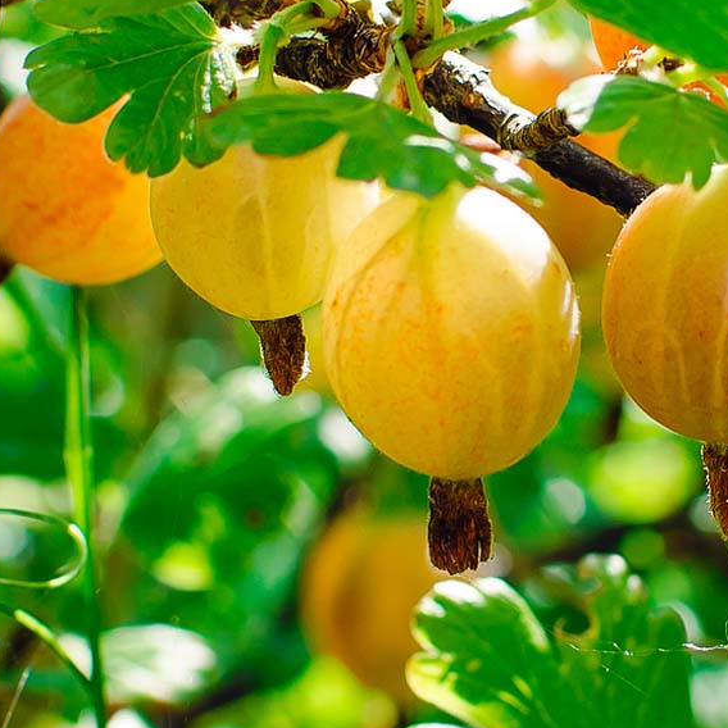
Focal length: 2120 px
Would the ripe gooseberry at pixel (453, 345) make it through a 44 mm-wide passage? (Y/N)
Y
Along whichever side is longest, how long is the ripe gooseberry at pixel (453, 345)? A rough figure will do.
27 mm
